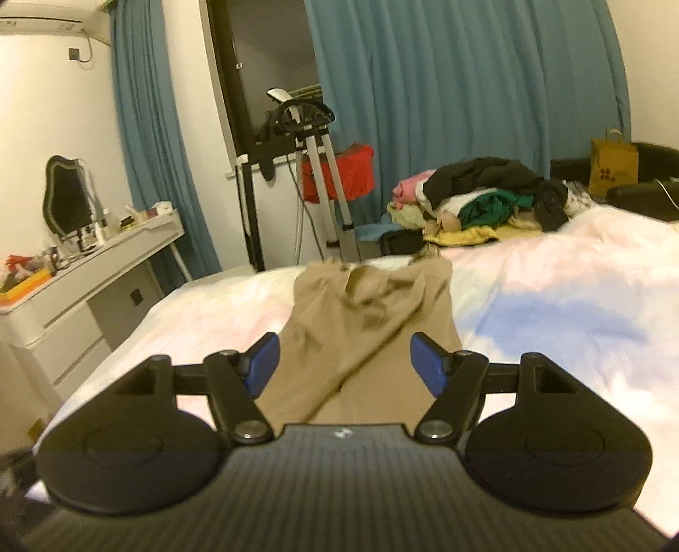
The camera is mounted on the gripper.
Distance between the spot at pixel (486, 119) and the spot at pixel (209, 241) please
(Unit: meters) Digits only.
1.75

Distance between the spot at pixel (435, 235) and the spot at pixel (175, 92) please
(Unit: meters) Digits only.
1.72

Distance between the spot at pixel (495, 305) and the spot at pixel (493, 120) please
(Unit: meters) Digits only.
1.26

Does the spot at pixel (486, 119) appear closer to the camera than the spot at pixel (175, 92) in this picture? Answer yes or no.
Yes.

does the spot at pixel (495, 305) exceed 0.2 meters in distance from the camera
Answer yes or no.
Yes.

Estimate how far from the lens the spot at pixel (209, 241) is. (Unit: meters) Digits only.
1.88

Does the spot at pixel (435, 235) lie farther from the camera than the spot at pixel (184, 41)? Answer yes or no.
No.

